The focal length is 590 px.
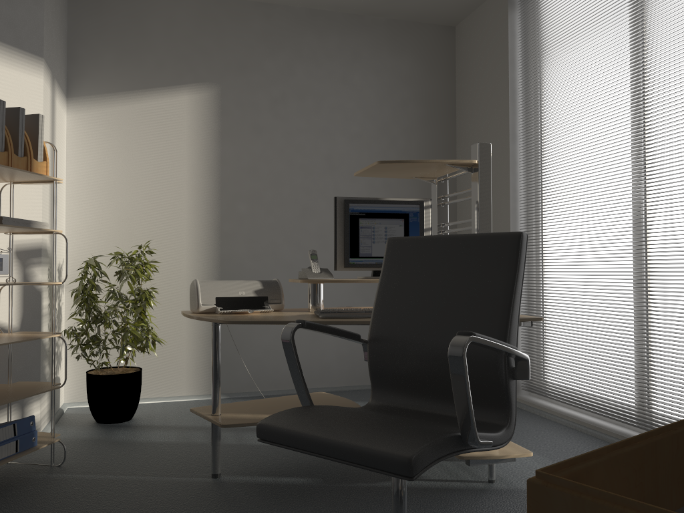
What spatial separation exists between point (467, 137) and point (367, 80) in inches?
36.5

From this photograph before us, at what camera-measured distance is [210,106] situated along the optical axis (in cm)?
440

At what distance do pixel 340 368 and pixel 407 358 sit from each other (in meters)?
2.86

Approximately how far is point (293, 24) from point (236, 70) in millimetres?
598

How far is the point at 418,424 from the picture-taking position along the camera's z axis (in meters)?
1.50

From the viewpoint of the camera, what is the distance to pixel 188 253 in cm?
433

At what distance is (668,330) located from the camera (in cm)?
309

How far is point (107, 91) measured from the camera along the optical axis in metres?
4.20

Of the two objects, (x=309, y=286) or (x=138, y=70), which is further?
(x=138, y=70)

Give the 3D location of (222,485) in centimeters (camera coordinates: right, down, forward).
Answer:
(-52, 100, 257)

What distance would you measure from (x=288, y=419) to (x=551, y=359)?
2946 millimetres

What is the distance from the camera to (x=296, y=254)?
14.9 feet

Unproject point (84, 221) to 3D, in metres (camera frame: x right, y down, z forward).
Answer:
(-1.80, -0.24, 4.14)

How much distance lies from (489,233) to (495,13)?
3.18 m

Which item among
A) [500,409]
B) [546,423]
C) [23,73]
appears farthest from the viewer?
[546,423]

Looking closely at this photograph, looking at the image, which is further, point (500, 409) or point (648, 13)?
point (648, 13)

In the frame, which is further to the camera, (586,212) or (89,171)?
(89,171)

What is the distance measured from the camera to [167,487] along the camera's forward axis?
2.55 metres

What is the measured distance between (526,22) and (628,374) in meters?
2.47

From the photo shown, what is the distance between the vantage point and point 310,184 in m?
4.60

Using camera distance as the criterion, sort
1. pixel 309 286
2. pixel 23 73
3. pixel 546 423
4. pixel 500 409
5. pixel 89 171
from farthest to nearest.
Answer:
pixel 89 171 > pixel 546 423 > pixel 23 73 > pixel 309 286 > pixel 500 409

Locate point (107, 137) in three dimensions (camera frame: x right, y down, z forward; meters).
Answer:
(-1.66, -0.84, 4.19)

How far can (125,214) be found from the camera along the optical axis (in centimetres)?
421
